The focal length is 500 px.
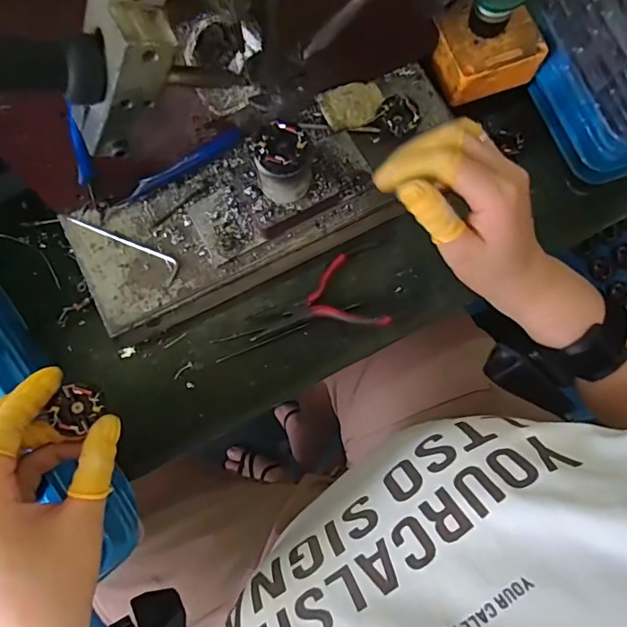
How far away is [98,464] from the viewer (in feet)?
0.88

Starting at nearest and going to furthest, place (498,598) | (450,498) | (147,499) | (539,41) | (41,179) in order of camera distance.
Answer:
(498,598) < (450,498) < (41,179) < (539,41) < (147,499)

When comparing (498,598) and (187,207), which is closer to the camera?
(498,598)

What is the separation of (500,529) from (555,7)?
356 mm

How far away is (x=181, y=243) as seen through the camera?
13.88 inches

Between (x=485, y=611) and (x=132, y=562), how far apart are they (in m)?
0.39

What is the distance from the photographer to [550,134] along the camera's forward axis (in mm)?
412

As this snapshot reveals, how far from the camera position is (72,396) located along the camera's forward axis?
0.927 ft

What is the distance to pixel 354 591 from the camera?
0.879 ft

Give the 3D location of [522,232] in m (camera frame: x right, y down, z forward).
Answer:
(0.127, -0.050, 0.308)

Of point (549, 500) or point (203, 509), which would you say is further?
point (203, 509)

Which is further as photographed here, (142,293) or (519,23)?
(519,23)

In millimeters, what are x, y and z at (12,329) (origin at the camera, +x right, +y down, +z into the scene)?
(-219, 11, 356)

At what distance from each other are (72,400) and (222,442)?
668 mm

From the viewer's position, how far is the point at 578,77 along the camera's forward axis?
367 mm

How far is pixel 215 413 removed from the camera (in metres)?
0.38

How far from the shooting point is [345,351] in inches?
15.42

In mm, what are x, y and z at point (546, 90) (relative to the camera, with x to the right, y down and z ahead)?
(183, -176, 397)

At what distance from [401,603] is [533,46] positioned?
0.39 m

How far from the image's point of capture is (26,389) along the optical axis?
0.859 ft

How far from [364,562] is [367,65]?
0.38 meters

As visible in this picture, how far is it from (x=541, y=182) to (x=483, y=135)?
0.15 m

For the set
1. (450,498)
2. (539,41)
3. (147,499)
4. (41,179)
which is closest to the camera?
(450,498)
